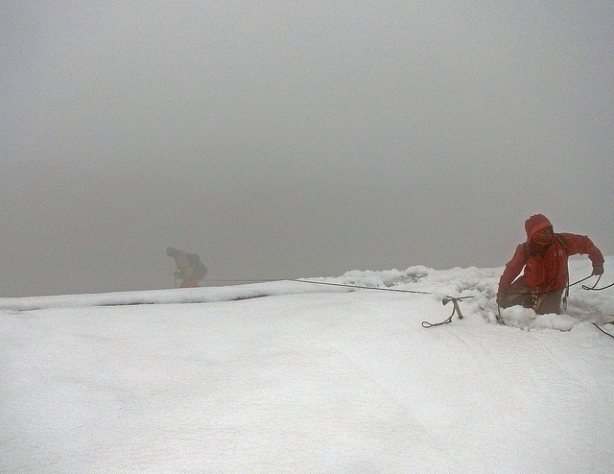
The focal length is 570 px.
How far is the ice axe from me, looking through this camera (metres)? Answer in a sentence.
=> I'd say 4.70 m.
